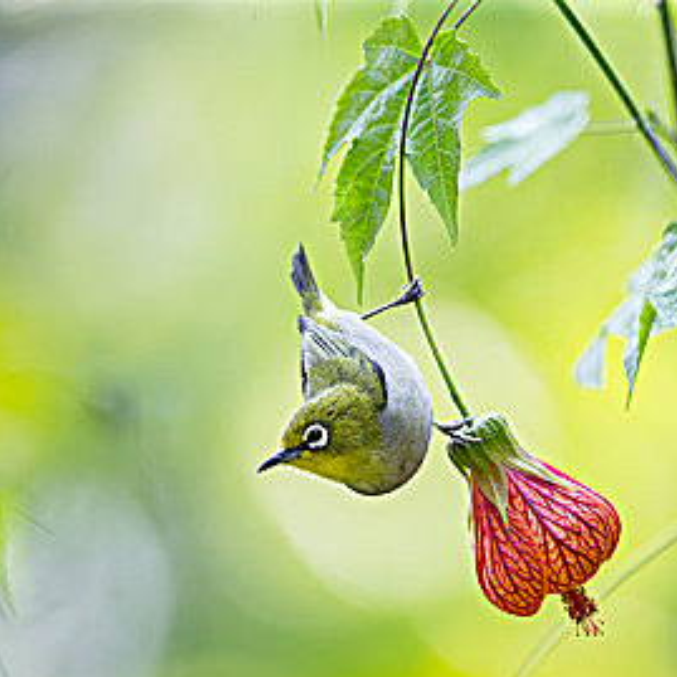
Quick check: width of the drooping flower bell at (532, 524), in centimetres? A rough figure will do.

3 cm.

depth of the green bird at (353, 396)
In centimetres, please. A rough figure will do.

35 cm.

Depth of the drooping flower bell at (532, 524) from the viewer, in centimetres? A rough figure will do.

38 cm.

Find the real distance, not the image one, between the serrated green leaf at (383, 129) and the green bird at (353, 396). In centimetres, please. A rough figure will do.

5 cm.

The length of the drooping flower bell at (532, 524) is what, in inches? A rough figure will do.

2 in.

